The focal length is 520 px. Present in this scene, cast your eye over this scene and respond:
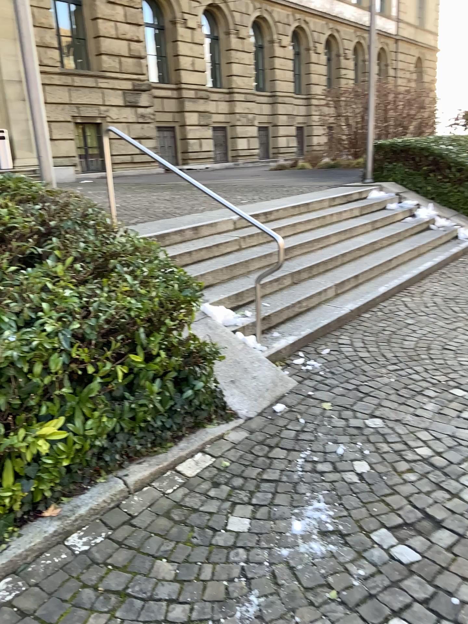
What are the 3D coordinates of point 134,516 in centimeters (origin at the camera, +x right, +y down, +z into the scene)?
(-46, 98, 239)

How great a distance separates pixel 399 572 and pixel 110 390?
1.52 meters

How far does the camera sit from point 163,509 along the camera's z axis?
243cm

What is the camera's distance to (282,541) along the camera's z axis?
2.20 m

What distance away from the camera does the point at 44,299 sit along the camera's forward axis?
2.59 meters

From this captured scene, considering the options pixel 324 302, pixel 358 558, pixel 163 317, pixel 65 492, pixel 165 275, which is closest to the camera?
pixel 358 558

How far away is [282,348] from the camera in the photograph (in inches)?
162

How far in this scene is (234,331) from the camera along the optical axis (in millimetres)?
3971

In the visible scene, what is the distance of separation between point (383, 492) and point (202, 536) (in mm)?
884

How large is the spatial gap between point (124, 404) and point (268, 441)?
881 mm

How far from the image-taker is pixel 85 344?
2.58 metres

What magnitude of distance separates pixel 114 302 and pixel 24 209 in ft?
3.53

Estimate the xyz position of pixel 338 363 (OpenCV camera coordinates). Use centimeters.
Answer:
(81, 45, 396)

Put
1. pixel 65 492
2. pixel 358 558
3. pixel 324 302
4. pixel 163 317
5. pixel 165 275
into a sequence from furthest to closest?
pixel 324 302 > pixel 165 275 > pixel 163 317 > pixel 65 492 > pixel 358 558

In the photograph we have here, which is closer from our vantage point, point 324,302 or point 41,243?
point 41,243

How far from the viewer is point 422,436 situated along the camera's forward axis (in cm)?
293

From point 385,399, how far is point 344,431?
19.8 inches

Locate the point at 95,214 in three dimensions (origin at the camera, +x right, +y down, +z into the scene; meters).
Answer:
(-0.92, -0.61, 3.46)

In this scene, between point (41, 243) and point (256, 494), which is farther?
point (41, 243)

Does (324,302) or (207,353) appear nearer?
(207,353)

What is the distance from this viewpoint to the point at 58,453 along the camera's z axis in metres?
2.34

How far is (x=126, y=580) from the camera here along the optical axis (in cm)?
205

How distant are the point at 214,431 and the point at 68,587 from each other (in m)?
1.22
